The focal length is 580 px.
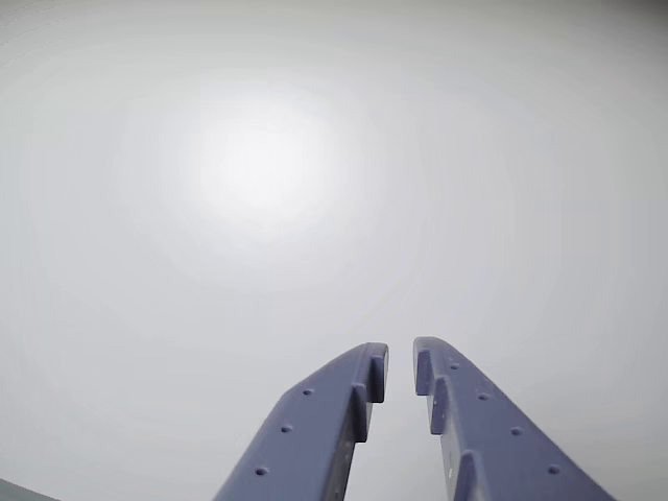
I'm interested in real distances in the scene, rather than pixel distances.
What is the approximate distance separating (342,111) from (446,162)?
62 millimetres

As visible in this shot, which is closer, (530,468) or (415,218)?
(530,468)

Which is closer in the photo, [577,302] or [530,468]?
[530,468]

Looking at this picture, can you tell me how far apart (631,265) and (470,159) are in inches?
4.47

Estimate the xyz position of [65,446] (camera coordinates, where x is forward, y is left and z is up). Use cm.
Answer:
(28.4, 19.3, -12.4)

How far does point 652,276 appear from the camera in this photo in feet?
0.99

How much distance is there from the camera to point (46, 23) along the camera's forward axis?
0.30 metres

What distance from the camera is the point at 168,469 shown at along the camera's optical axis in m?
0.29

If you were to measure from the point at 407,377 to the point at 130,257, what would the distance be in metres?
0.17

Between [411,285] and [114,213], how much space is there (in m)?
0.17

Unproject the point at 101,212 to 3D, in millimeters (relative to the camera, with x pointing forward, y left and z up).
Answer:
(296, 158, 20)

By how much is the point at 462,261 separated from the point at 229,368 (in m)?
0.14

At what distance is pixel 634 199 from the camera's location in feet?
1.00

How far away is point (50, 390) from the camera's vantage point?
0.29 m

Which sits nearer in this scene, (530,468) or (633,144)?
(530,468)

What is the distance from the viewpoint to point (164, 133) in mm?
300

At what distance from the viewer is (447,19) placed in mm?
310

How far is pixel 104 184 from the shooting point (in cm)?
29.7

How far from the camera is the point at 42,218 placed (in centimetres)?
29.4

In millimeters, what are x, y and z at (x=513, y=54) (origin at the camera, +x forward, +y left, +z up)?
(310, -80, 112)

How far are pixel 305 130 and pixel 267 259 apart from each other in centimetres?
7.2
